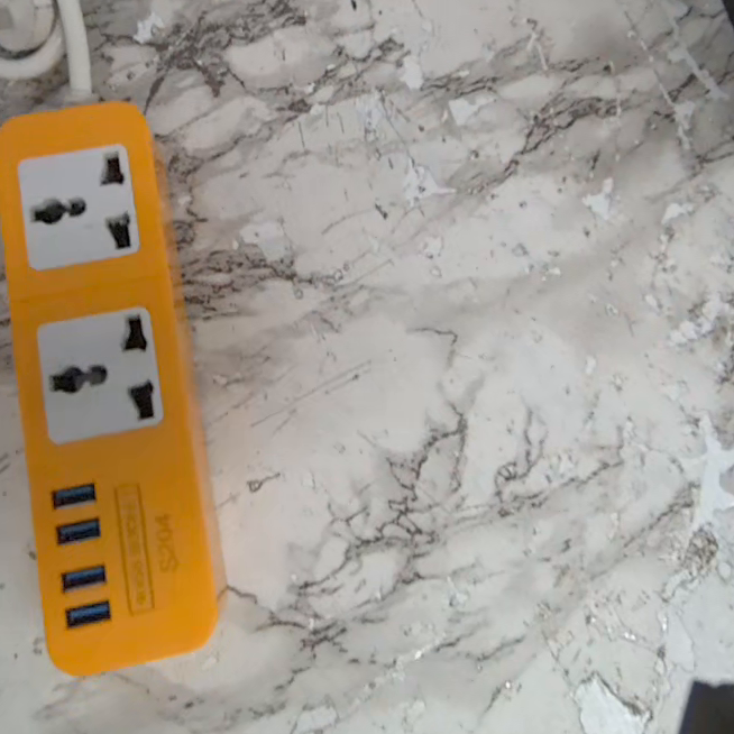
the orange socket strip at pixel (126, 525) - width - 5.0 cm.
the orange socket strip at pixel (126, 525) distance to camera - 21.7 cm.
